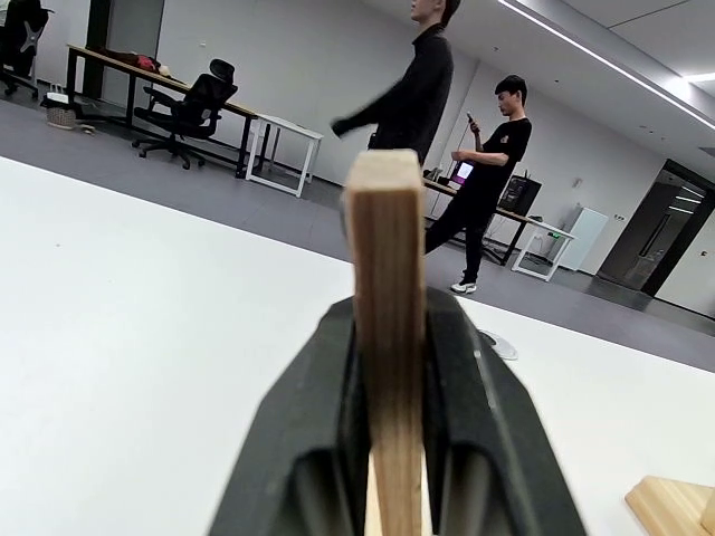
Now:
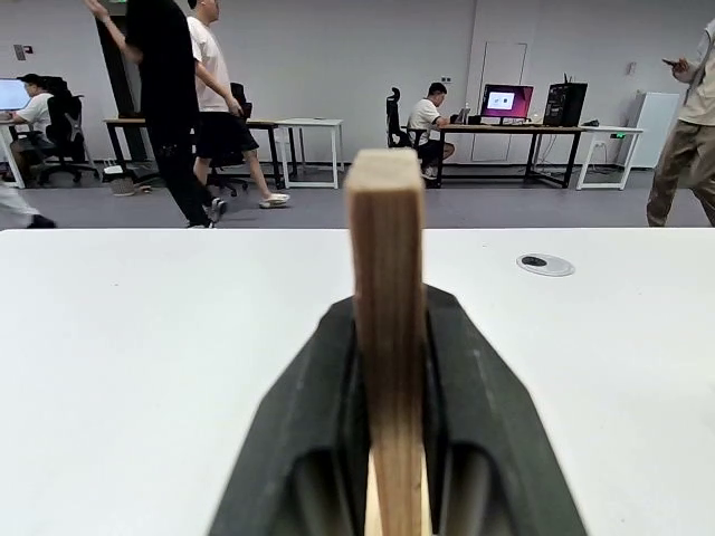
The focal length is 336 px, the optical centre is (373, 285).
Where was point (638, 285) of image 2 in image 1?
[560, 393]
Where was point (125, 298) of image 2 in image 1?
[65, 280]
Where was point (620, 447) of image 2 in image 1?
out of view
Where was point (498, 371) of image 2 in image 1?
on the gripper
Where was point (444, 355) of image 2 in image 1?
on the gripper
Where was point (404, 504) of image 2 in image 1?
on the gripper
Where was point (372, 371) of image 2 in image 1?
on the gripper
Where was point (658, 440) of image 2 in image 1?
out of view
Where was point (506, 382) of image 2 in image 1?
on the gripper
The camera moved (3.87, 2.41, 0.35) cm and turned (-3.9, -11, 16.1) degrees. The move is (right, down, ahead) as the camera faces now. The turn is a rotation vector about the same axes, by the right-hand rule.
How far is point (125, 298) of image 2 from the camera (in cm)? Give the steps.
In image 1: (65, 280)
Lens distortion: small
Without the rotation = (65, 280) rotated by (3.9, 11, -16.1) degrees = (173, 325)
Shift in x = 173 − 125 = 48 px
Pixels from centre = 173 − 373 = -200 px
Depth = (focal length × move right − pixels from centre × move ahead) ÷ shift = (336 × 3.87 − (-200) × 0.35) ÷ 48 = (1300.32 − (-70)) ÷ 48 = 1370.32 ÷ 48 = 28.5 cm
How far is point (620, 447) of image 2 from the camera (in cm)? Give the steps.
In image 1: out of view, so can't triangulate
Depth by eye ≈ 17.5 cm
